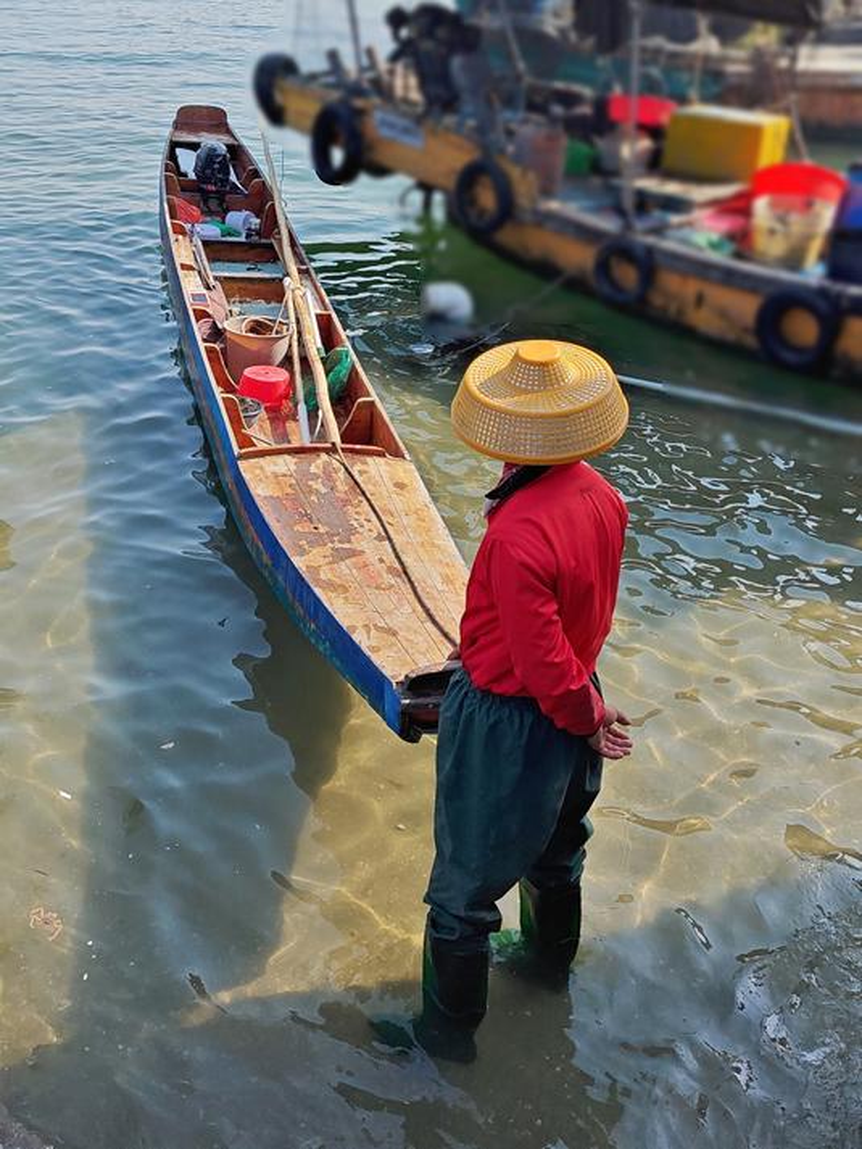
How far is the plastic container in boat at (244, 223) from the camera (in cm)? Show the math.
Opposite edges: (224, 223), (260, 223)
Real span ≈ 37.0 cm
Apparent span = 260 - 224 = 36 px
Focal length ≈ 990 px
Distance = focal length · real span / apparent span = 990 · 37.0 / 36 = 1017.5 cm
